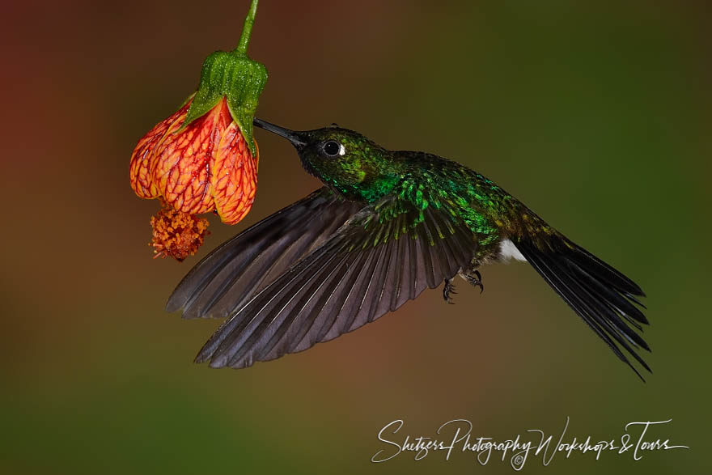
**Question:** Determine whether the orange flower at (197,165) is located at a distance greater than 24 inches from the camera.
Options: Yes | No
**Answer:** No

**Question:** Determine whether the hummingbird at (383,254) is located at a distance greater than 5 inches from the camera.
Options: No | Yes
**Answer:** Yes

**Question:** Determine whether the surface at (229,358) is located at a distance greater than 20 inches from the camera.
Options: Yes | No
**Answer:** No

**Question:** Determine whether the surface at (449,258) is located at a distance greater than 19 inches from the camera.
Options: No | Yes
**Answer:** No

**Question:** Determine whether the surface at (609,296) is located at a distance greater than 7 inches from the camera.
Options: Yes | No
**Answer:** Yes

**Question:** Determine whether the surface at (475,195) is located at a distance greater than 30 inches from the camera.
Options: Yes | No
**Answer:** No

